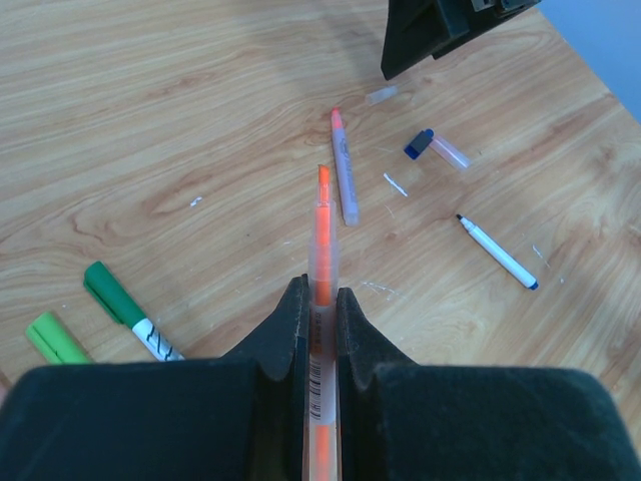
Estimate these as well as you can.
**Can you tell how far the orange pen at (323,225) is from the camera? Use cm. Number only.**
13.2

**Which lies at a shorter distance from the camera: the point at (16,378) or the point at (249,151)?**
point at (16,378)

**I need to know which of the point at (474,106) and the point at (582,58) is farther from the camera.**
point at (582,58)

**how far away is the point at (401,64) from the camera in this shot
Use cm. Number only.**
28.1

